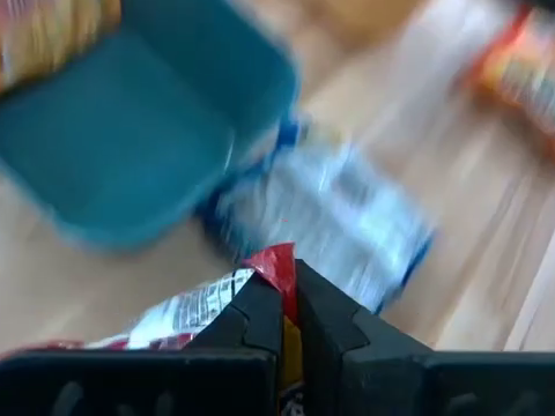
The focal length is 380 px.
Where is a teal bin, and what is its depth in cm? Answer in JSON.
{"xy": [120, 138], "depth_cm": 23.6}
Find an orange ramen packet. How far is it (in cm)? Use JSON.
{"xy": [540, 71], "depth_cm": 31.8}
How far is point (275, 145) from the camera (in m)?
0.240
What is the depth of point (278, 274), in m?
0.091
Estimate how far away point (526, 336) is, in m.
0.269
